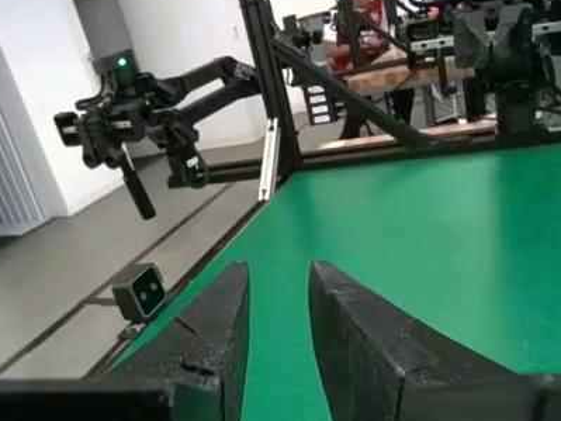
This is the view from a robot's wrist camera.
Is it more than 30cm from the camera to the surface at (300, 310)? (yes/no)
Yes.
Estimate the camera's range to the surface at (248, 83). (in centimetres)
88.3cm.
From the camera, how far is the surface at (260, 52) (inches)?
29.4in.
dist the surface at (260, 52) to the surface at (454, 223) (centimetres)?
42.0cm.
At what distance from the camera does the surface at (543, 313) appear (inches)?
13.9in.
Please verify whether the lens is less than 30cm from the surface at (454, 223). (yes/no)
No.
